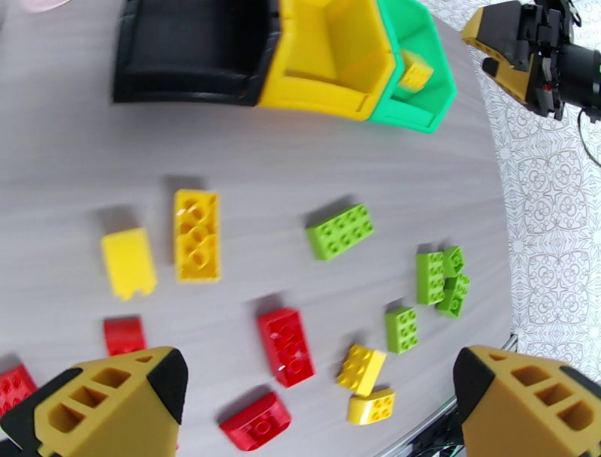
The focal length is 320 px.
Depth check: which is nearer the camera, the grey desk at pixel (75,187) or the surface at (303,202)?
the grey desk at pixel (75,187)
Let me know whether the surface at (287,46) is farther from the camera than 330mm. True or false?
false
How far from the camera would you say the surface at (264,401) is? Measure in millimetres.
237mm
